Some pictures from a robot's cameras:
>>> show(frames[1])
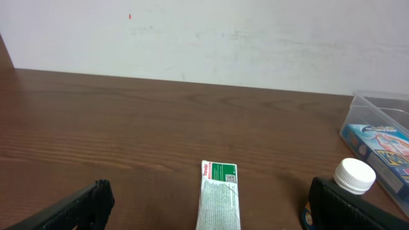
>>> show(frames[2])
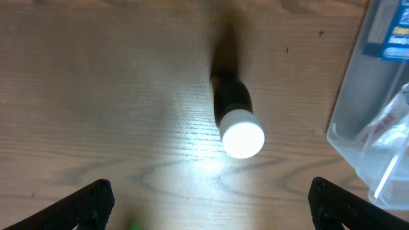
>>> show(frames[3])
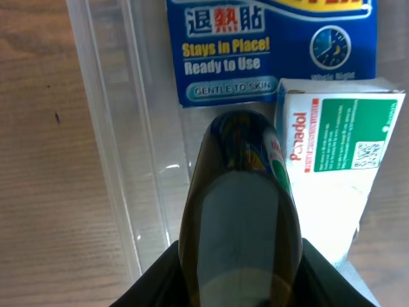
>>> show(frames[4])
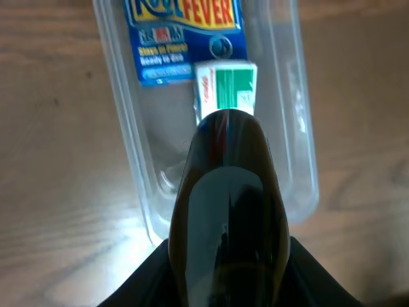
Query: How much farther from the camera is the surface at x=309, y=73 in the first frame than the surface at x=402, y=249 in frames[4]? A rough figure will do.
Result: 24 centimeters.
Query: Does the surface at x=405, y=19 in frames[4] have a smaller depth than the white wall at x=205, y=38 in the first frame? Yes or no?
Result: Yes.
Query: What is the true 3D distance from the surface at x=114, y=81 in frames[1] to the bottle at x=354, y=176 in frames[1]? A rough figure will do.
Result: 58 centimeters.
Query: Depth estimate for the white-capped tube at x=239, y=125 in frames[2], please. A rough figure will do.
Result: 14 centimeters.
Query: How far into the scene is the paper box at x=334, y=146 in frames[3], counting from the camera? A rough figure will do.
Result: 12 centimeters.
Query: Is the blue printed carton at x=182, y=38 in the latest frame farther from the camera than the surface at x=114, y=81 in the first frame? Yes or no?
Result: No.
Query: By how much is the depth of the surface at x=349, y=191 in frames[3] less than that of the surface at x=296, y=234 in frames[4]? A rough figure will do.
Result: 18 centimeters.
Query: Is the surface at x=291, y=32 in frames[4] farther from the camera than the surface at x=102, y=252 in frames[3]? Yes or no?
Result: Yes.
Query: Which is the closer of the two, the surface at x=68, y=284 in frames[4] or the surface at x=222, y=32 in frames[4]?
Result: The surface at x=222, y=32 in frames[4].
